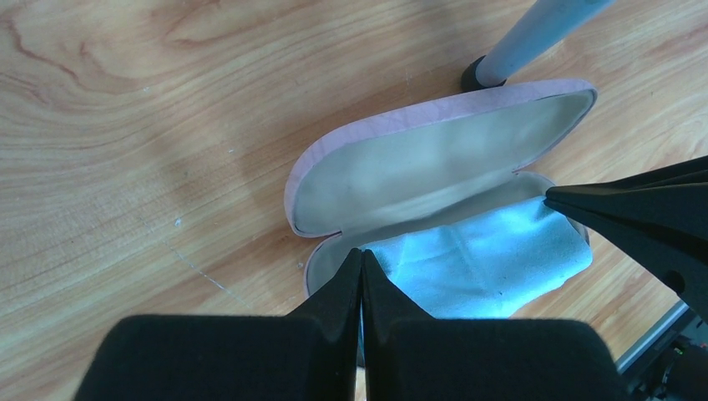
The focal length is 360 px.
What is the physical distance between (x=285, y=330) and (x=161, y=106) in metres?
0.13

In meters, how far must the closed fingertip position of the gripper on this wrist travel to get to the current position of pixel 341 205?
0.02

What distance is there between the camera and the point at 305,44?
15.0 cm

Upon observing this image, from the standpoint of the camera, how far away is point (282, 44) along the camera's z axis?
0.15m

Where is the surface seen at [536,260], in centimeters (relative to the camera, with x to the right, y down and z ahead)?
(8.7, 2.8, 17.7)

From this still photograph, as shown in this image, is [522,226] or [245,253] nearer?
[245,253]

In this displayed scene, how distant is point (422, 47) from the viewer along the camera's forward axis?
174 mm

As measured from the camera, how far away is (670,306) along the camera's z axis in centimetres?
36.4

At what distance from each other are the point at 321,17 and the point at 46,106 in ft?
0.34

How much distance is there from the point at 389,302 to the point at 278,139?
9.5 centimetres

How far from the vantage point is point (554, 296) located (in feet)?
0.89

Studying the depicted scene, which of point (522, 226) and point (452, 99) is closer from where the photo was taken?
point (452, 99)

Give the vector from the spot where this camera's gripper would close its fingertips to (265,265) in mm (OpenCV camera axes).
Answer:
(-42, 9, 14)

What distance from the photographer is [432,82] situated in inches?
7.13

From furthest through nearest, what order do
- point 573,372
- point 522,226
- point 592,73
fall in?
point 592,73 → point 522,226 → point 573,372

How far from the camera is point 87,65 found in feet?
0.39

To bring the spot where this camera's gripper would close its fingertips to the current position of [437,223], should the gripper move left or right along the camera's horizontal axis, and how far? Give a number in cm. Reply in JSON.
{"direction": "right", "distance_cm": 4.0}

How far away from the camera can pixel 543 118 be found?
0.18 metres

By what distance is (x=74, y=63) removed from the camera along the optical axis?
0.12 meters

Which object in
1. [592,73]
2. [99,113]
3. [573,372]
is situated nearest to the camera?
[573,372]

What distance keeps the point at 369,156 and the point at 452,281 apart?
0.226 feet

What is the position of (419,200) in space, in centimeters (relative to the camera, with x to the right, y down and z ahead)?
(3.0, -0.2, 18.4)

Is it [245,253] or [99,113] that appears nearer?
[99,113]

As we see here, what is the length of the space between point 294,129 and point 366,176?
0.04 m

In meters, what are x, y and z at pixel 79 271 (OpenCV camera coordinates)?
(-0.104, 0.025, 0.132)

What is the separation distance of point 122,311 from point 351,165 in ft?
0.36

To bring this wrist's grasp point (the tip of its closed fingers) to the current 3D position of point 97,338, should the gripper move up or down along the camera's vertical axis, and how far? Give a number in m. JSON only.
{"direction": "down", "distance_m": 0.034}
